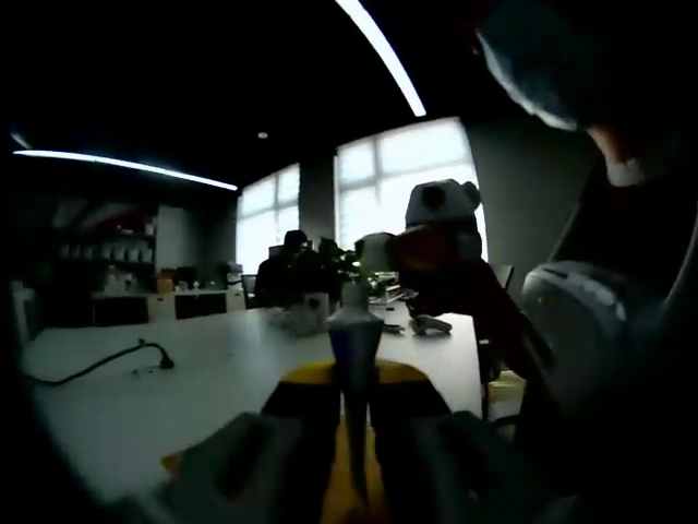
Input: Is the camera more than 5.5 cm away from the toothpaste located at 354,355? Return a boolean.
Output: true
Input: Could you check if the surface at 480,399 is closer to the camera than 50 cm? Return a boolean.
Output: true
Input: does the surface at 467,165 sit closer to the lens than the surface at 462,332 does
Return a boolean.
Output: false
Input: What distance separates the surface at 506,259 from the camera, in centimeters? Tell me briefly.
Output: It's about 198.3 cm away.
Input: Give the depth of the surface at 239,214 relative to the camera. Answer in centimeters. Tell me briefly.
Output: About 430.3 cm from the camera.
